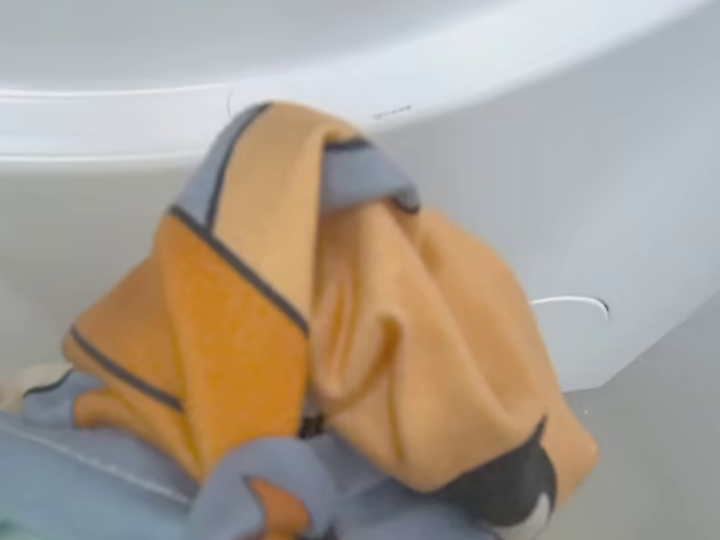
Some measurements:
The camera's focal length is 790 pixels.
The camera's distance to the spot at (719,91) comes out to 0.258 metres.
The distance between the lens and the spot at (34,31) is 0.178 metres.
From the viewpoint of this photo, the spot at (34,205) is 0.198 metres away.
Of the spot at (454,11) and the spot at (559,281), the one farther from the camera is the spot at (559,281).
